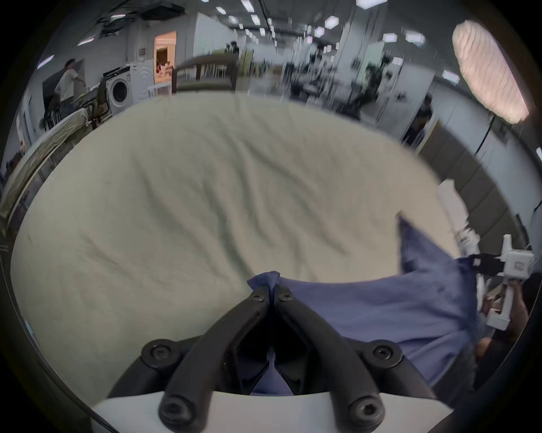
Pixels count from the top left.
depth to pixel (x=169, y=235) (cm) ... 17.5
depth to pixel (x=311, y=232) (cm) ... 22.4
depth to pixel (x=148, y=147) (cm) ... 27.4
